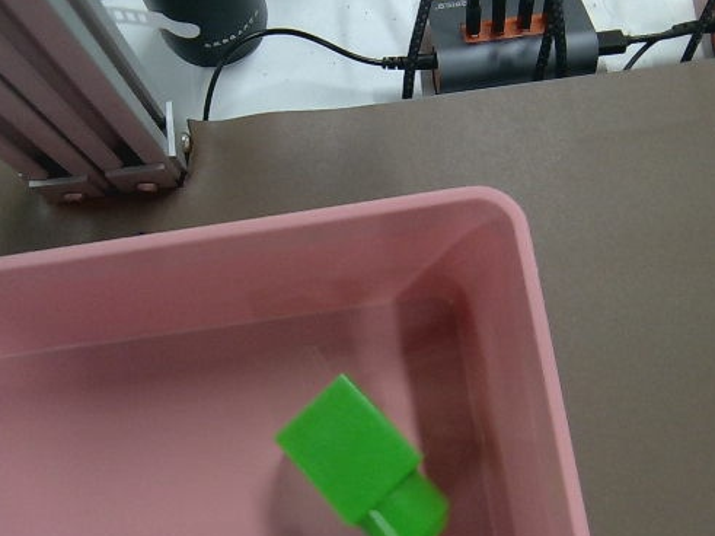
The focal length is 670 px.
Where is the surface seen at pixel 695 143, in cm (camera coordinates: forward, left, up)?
(30.6, -15.1, 5.6)

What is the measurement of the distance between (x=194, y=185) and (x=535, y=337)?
0.599 ft

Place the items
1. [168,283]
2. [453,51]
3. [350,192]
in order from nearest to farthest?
[168,283]
[350,192]
[453,51]

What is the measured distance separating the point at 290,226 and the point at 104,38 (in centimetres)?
9.7

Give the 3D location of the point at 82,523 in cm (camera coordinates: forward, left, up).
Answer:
(27.2, 11.4, -10.6)

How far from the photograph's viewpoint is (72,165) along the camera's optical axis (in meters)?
0.275

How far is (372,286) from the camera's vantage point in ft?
0.868

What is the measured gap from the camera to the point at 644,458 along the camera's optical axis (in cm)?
27.2

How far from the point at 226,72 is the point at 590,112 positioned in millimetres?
241

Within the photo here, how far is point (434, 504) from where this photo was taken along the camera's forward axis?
0.220 m

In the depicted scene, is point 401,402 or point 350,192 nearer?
point 401,402

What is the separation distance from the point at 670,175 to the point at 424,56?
0.172m

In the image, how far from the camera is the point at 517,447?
21.9 cm

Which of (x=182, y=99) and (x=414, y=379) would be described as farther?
(x=182, y=99)

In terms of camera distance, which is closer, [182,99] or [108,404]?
[108,404]

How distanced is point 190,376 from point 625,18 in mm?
355

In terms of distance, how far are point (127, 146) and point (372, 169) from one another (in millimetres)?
106

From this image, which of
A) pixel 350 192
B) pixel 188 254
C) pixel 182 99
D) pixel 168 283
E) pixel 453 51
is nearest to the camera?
pixel 188 254

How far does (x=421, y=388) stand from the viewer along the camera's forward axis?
0.282 meters

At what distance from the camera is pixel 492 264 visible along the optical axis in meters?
0.217

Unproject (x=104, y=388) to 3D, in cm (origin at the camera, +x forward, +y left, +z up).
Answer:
(28.7, 10.9, -5.2)

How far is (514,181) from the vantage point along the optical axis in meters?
0.305

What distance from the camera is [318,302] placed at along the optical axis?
27.7cm
